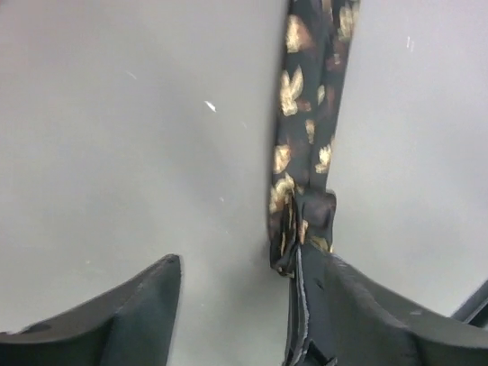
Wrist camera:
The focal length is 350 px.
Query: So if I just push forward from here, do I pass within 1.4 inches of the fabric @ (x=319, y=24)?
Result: No.
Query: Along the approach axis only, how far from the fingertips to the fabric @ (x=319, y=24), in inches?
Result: 7.9 inches.
